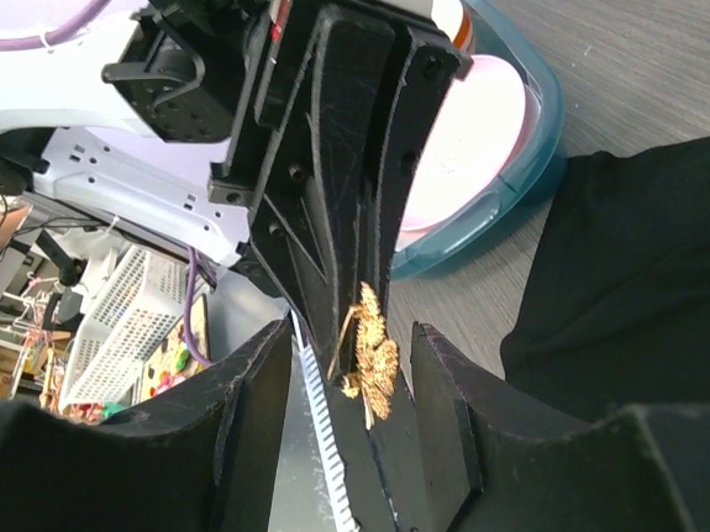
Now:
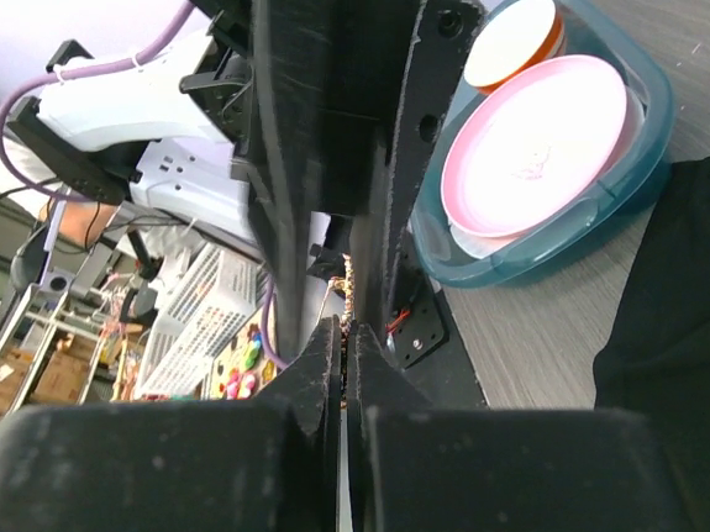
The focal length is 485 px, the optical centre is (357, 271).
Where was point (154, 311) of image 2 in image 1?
[80, 316]
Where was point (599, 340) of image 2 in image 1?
[507, 324]
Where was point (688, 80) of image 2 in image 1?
[581, 80]
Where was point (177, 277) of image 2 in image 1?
[102, 279]
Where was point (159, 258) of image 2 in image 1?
[83, 261]
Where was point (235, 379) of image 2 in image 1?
[166, 382]
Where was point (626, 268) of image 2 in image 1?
[530, 256]
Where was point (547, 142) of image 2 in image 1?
[458, 138]
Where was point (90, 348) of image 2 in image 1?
[12, 359]
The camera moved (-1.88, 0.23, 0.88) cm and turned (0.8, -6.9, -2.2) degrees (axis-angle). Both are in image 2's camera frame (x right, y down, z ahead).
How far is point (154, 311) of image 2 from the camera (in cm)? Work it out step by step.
Match in image 1: (80, 316)
Lens distortion: small
Without the rotation = (80, 316) rotated by (-0.8, 6.9, 2.2) degrees = (151, 311)
Shift in x = 151 - 154 = -3 px, too small to triangulate
Estimated depth ≈ 166.5 cm
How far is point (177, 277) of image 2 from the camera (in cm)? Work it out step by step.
Match in image 1: (102, 279)
Lens distortion: small
Without the rotation = (102, 279) rotated by (-0.8, 6.9, 2.2) degrees = (172, 277)
Shift in x = 172 - 177 = -5 px, too small to triangulate
Estimated depth ≈ 133.5 cm
